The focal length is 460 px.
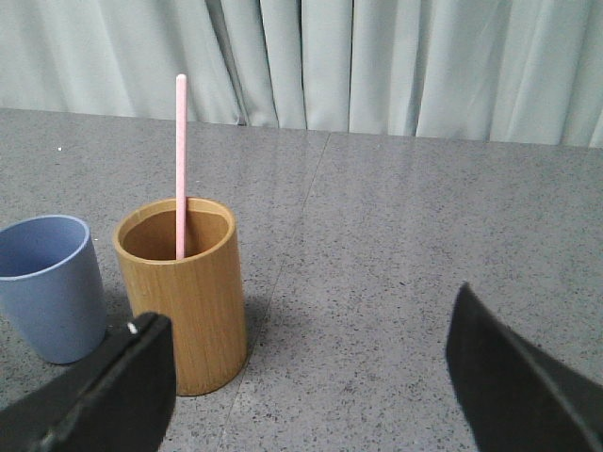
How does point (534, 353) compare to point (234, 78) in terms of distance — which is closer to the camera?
point (534, 353)

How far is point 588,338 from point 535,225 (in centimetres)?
17.1

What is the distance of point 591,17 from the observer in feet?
2.04

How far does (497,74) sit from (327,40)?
257 mm

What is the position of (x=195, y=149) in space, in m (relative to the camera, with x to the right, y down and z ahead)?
(-0.161, -0.103, 0.725)

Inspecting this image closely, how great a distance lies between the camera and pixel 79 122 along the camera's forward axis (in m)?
0.82

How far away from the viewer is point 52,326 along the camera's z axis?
352 millimetres

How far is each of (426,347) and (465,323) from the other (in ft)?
1.03

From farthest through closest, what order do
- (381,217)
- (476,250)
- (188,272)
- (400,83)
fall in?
(400,83) > (381,217) > (476,250) > (188,272)

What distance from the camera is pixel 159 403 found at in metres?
0.11

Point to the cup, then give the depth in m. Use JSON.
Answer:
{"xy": [49, 287], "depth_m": 0.331}

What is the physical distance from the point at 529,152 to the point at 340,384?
0.51 metres

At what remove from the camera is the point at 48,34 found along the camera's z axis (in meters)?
0.79

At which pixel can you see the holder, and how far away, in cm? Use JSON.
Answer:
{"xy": [185, 311], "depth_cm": 31.1}

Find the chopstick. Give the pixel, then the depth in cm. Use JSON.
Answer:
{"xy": [181, 159], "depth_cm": 33.2}

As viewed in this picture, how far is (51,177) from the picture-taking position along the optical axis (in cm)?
65.4

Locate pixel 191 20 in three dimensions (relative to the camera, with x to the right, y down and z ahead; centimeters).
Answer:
(-16.6, -30.4, 72.9)

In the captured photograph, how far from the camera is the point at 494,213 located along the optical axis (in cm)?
56.4

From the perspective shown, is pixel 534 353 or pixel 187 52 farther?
pixel 187 52

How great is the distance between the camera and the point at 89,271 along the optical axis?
358 mm
